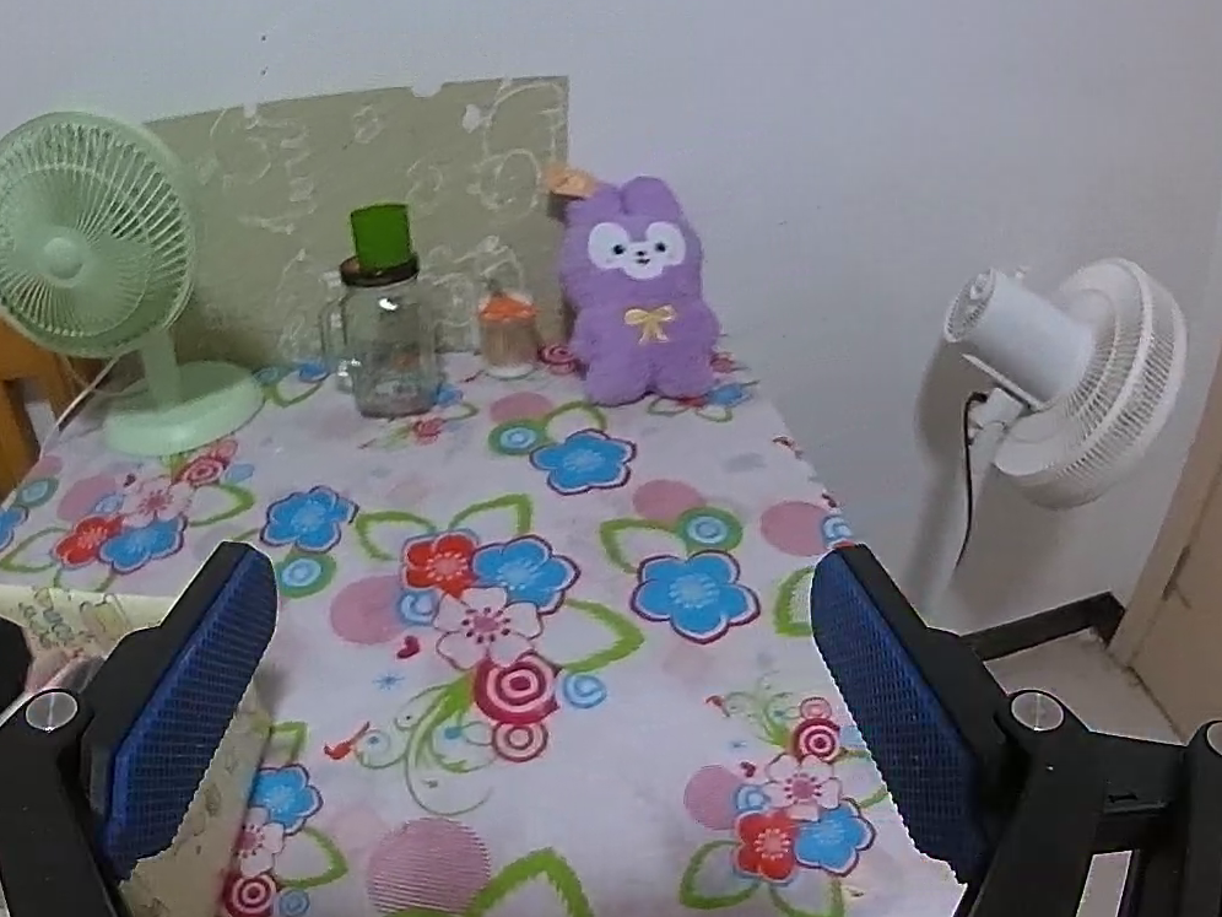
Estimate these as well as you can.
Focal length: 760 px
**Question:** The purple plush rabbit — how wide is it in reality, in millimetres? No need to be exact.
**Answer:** Around 127 millimetres, I'd say.

